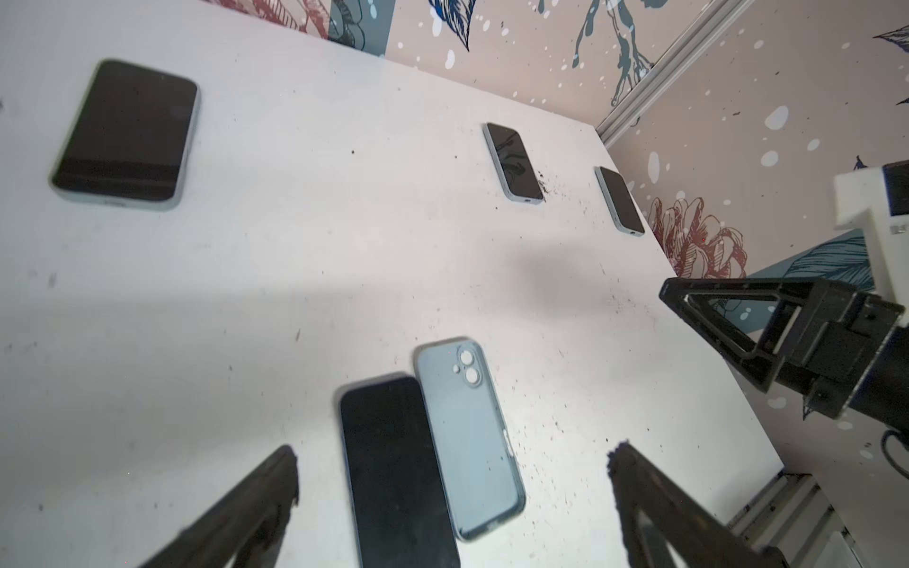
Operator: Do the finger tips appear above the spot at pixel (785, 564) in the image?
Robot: yes
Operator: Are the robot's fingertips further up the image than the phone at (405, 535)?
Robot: yes
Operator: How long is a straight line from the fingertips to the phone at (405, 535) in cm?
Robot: 19.6 centimetres
